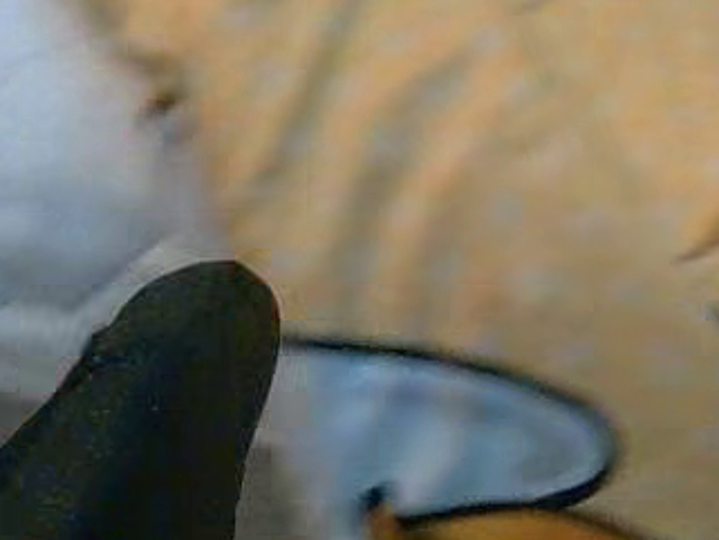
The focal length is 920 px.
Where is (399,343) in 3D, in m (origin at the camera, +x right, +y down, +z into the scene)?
(0.014, 0.025, 0.315)

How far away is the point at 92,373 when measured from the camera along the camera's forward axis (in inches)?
3.09

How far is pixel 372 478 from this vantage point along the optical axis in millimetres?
322

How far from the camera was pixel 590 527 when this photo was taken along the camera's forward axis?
312 millimetres

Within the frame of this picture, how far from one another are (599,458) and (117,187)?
0.759ft

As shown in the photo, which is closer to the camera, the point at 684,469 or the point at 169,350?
the point at 169,350

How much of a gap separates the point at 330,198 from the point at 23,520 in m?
0.257

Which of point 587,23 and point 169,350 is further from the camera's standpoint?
point 587,23

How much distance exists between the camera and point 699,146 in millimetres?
326

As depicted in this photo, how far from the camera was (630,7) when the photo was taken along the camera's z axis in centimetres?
37.4

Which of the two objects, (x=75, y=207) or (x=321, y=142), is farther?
(x=75, y=207)

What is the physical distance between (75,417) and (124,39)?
0.320 m

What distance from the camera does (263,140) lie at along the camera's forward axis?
320 millimetres

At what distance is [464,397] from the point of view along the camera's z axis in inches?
12.34

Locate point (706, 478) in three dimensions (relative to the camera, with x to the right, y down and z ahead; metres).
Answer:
(0.118, 0.071, 0.305)

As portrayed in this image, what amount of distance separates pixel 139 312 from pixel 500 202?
23.1 centimetres

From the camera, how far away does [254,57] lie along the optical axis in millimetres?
326

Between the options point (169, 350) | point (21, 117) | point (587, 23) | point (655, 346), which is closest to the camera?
point (169, 350)

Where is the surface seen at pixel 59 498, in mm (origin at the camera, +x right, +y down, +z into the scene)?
(-20, 15, 64)

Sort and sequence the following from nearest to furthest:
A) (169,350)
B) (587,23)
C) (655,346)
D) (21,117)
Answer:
(169,350), (655,346), (587,23), (21,117)

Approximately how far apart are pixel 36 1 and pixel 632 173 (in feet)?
1.018

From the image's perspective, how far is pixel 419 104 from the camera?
320 mm

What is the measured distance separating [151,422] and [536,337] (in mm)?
249
